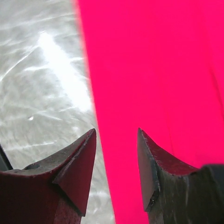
Between the t-shirt at (165, 70) and the spot at (8, 133), which is nearer the lens? Answer in a sentence. Answer: It looks like the t-shirt at (165, 70) is nearer.
how far away is the spot at (190, 51) from the camera in this shot
Tell me briefly. Answer: About 25.9cm.
hey which is further back, the spot at (52, 175) or the spot at (173, 20)
Answer in a sentence. Answer: I think the spot at (173, 20).
What's the range from the camera to the spot at (86, 201)? Tell me briefly. Answer: About 11.6cm from the camera.
Along the viewing direction, how far away is the spot at (142, 71)? Tell me briefly. Answer: Roughly 27.4cm from the viewpoint.
is the spot at (173, 68) further away than 10cm from cam
Answer yes or no. Answer: yes
